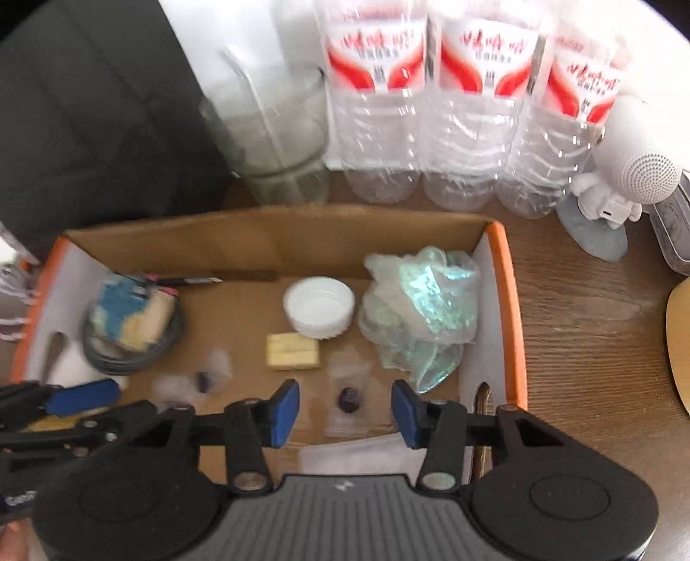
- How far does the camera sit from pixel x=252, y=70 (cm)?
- 17.9 centimetres
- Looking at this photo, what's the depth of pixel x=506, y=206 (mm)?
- 224 millimetres
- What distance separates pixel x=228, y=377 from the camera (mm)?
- 194 millimetres
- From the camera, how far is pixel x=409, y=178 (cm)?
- 21.5 centimetres
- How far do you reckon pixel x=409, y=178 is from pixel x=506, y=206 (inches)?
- 3.3 inches
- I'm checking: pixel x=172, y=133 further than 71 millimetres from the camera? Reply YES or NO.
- YES
